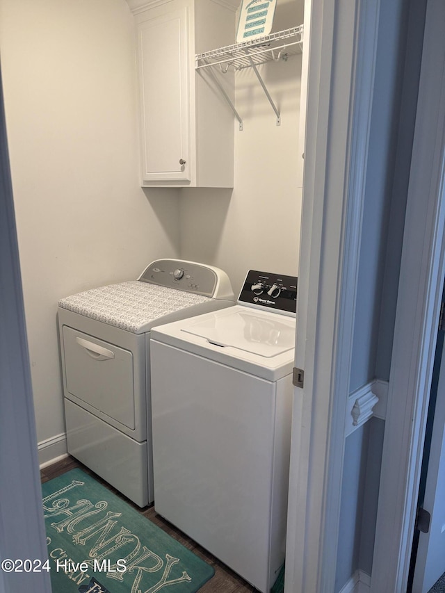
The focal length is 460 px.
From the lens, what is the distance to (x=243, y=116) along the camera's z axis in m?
2.41

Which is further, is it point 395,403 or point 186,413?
point 186,413

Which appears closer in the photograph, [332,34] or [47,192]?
[332,34]

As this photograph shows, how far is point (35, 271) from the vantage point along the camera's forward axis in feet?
7.29

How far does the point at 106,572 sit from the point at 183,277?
1.37m

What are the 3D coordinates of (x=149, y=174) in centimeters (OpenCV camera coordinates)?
(-40, -68, 252)

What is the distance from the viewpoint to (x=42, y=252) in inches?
88.2

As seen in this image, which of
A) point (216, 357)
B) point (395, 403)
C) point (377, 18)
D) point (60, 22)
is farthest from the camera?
point (60, 22)

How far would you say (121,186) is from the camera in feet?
8.21

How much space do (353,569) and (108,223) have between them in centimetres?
193

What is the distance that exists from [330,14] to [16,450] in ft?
3.50

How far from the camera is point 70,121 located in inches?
88.1

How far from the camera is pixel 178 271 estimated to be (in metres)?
2.46

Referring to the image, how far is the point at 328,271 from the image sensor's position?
44.6 inches

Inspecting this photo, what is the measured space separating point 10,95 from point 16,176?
0.35 m

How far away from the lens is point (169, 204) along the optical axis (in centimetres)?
277

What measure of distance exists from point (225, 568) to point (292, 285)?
1.19m

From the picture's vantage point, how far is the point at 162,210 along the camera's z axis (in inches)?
108

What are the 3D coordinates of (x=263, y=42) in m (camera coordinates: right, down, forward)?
(0.18, -1.09, 1.96)

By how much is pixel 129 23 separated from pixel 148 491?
7.64 ft

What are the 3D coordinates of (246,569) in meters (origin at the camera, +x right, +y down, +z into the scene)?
(0.09, 1.00, 1.66)

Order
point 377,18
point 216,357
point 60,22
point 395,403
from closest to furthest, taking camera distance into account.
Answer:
point 377,18
point 395,403
point 216,357
point 60,22

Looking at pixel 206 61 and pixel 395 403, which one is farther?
pixel 206 61
